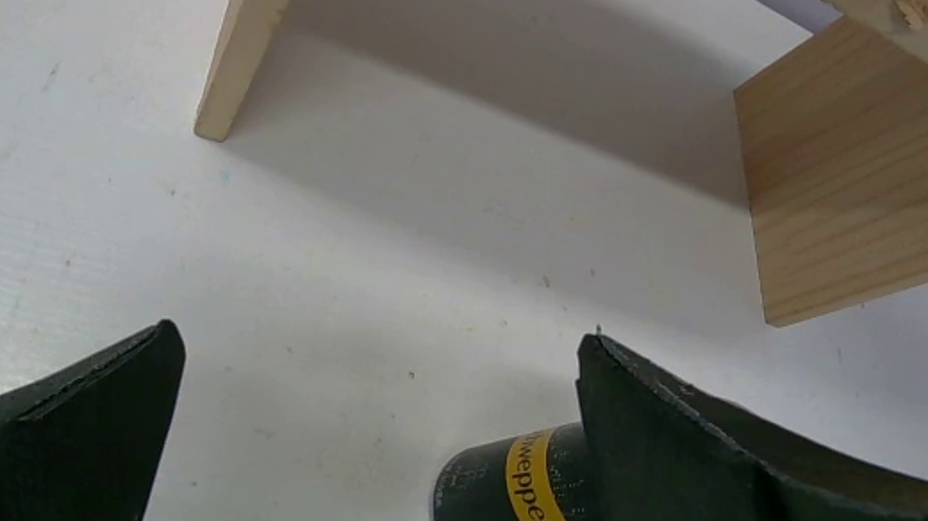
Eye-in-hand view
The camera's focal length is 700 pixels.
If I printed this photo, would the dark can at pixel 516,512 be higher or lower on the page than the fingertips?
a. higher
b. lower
b. lower
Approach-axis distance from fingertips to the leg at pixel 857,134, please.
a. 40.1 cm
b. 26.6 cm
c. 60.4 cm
b. 26.6 cm
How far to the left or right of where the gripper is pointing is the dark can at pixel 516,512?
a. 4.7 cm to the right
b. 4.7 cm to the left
a. 4.7 cm to the right
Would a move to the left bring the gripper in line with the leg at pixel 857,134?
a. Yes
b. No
b. No
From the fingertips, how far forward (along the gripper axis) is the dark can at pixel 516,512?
1.1 cm
